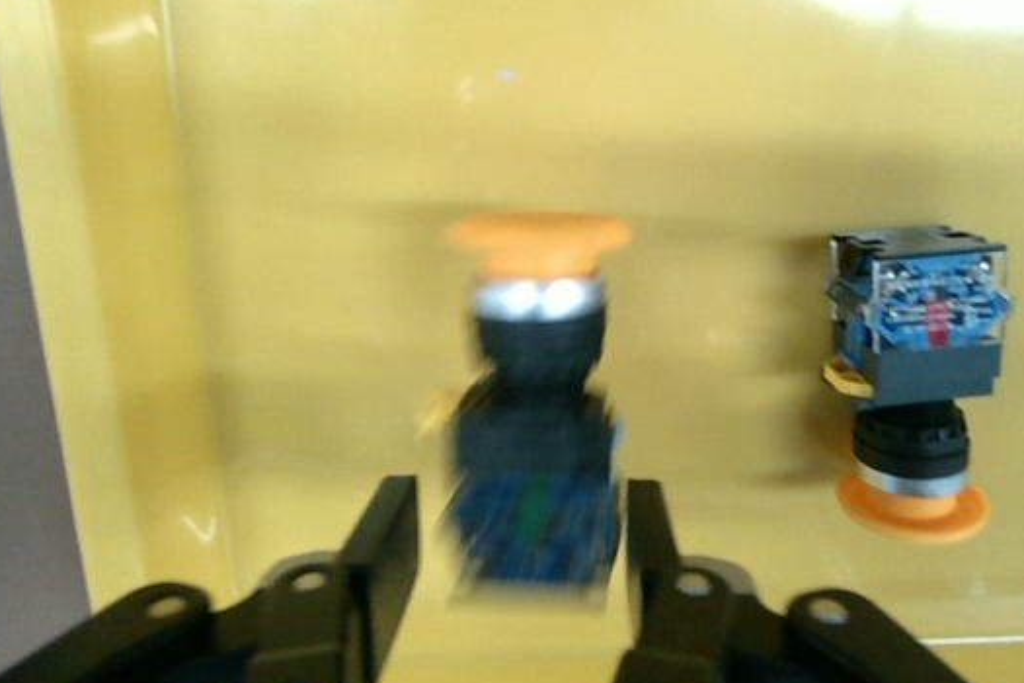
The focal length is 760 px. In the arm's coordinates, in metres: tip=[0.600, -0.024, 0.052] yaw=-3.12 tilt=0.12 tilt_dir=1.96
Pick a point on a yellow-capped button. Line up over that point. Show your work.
Yellow-capped button: at (531, 422)
Going straight down, the gripper lands at: (524, 521)
Offset right in the picture ≈ 0.002 m
Offset up in the picture ≈ 0.021 m
Picture right, in the arm's axes = (cos(yaw), sin(yaw)) = (cos(-3.12), sin(-3.12)) = (-1.000, -0.022)
Picture up, in the arm's axes = (-sin(yaw), cos(yaw)) = (0.022, -1.000)
Move = offset right × picture right + offset up × picture up = 0.002 × (-1.000, -0.022) + 0.021 × (0.022, -1.000) = (-0.002, -0.021) m
Target = tip + move = (0.600, -0.024) + (-0.002, -0.021) = (0.598, -0.045) m
Distance to move = √((-0.002)² + (-0.021)²) = 0.021 m
Lined up before the move (within 0.02 m)? 0.021 ≥ 0.02, so no
